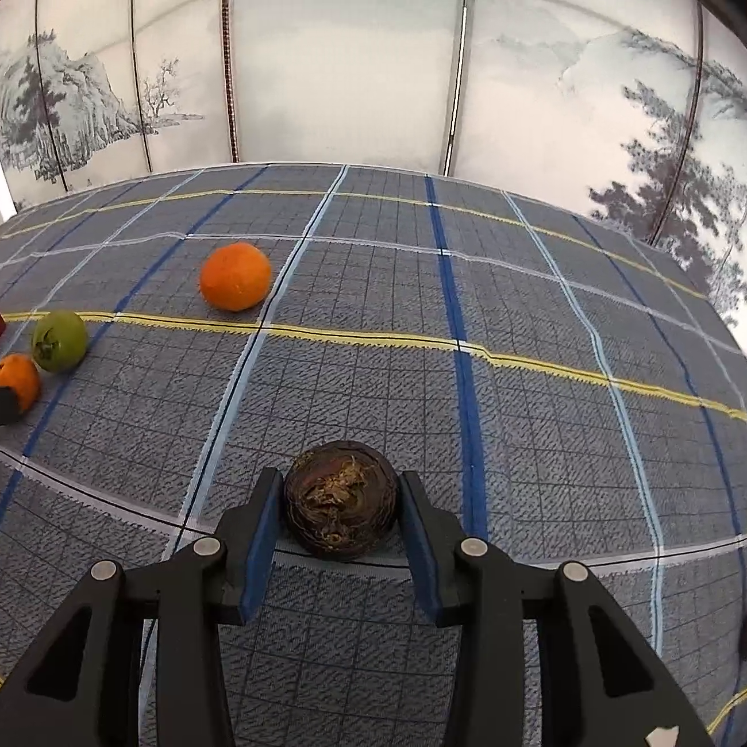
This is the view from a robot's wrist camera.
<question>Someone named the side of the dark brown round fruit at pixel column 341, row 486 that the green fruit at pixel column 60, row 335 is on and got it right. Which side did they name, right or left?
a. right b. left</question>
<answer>b</answer>
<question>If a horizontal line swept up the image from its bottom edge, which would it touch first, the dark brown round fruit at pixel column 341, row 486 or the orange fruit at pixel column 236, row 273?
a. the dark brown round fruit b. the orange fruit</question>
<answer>a</answer>
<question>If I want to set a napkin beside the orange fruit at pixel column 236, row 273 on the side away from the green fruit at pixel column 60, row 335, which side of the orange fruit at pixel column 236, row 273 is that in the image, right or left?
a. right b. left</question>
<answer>a</answer>
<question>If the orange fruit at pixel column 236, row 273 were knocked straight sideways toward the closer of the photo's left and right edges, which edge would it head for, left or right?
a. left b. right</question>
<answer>a</answer>
